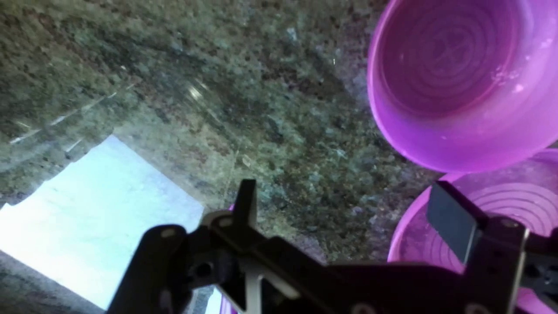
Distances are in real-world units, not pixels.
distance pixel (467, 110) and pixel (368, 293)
178 millimeters.
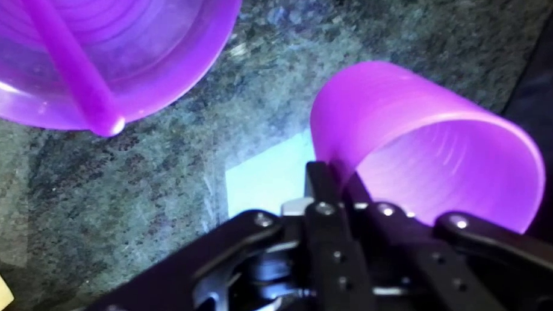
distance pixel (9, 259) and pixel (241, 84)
263 millimeters.
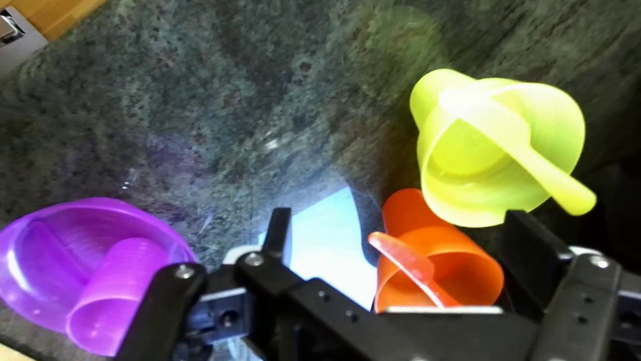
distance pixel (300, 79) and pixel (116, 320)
276 millimeters.
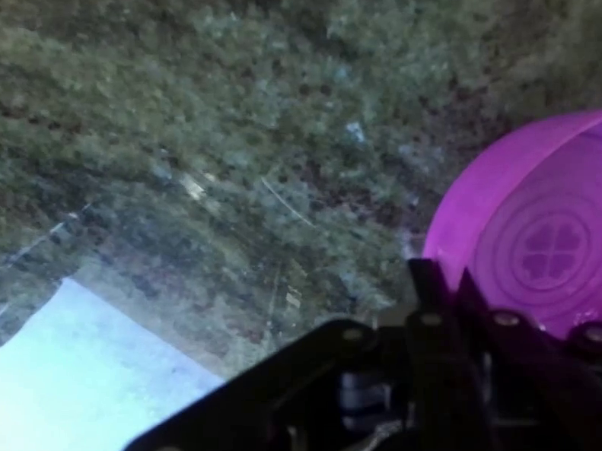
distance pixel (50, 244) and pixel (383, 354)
144 millimeters.
